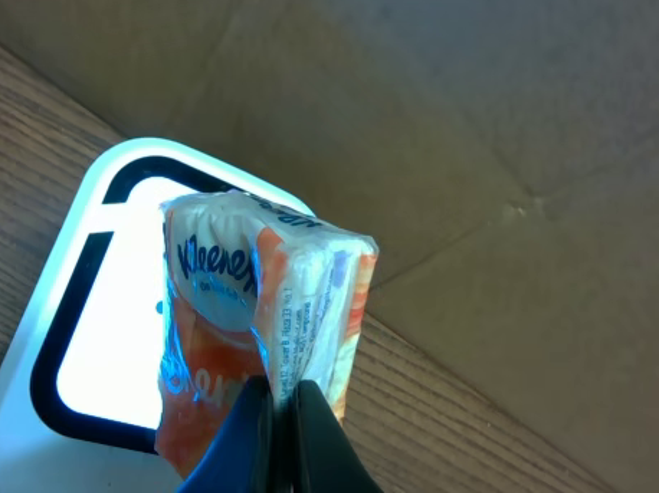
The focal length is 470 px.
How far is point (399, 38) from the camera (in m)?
0.175
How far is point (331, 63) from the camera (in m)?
0.191
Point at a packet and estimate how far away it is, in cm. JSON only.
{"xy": [268, 270], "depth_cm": 8.8}
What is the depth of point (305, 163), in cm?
23.1
